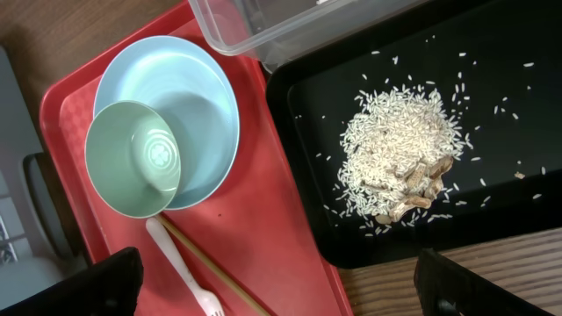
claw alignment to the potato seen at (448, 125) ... not in the image
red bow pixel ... can't see any red bow
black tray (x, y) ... (492, 53)
